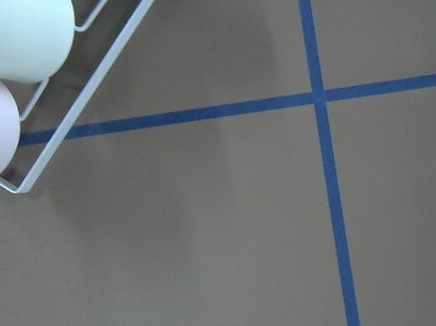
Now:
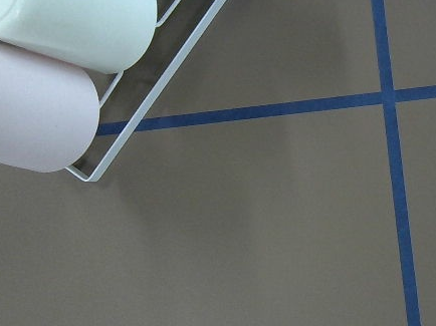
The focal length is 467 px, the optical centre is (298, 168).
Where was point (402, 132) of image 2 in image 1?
[334, 131]
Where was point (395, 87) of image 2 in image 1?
[325, 87]
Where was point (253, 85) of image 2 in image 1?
[185, 89]
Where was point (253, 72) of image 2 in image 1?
[184, 75]
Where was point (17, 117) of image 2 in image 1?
out of view
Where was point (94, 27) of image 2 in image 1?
[6, 38]
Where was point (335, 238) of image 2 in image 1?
[272, 237]
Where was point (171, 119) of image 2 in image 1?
[101, 126]
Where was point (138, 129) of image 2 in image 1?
[68, 137]
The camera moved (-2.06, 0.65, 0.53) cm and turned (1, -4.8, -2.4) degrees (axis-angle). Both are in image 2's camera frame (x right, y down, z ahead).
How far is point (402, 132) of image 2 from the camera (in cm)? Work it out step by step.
Same point in image 1: (334, 131)
Lens distortion: small
With the camera's turn undone = (334, 131) rotated by (-1, 4.8, 2.4) degrees = (375, 141)
Disparity in x = 375 - 402 = -27 px
Pixels from centre = 375 - 298 = 77 px
Depth = (focal length · move right - pixels from centre · move ahead) / disparity = (467 · (-2.06) - 77 · 0.53) / (-27) = (-962.02 - 40.81) / (-27) = -1002.83 / (-27) = 37.1 cm
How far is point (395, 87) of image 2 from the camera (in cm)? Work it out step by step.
Same point in image 1: (325, 87)
Lens distortion: small
With the camera's turn undone = (325, 87) rotated by (-1, 4.8, 2.4) degrees = (368, 97)
Disparity in x = 368 - 395 = -27 px
Pixels from centre = 368 - 298 = 70 px
Depth = (focal length · move right - pixels from centre · move ahead) / disparity = (467 · (-2.06) - 70 · 0.53) / (-27) = (-962.02 - 37.1) / (-27) = -999.12 / (-27) = 37.0 cm
